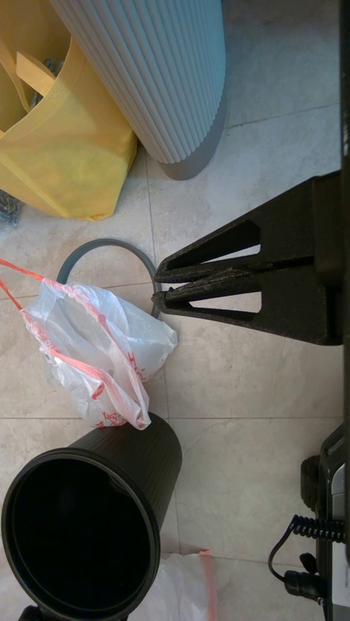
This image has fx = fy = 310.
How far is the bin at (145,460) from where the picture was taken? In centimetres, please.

Close to 50.5 cm.

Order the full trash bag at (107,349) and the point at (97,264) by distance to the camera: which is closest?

It's the full trash bag at (107,349).

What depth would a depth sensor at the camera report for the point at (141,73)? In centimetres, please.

It's 37.7 cm away.

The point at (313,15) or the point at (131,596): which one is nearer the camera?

It looks like the point at (131,596) is nearer.

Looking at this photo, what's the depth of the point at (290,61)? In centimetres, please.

The depth is 63.2 cm.

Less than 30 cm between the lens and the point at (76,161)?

no

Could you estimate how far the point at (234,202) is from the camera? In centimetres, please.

Approximately 64.7 cm.

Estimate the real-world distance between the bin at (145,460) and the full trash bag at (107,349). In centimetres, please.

About 19.4 cm.

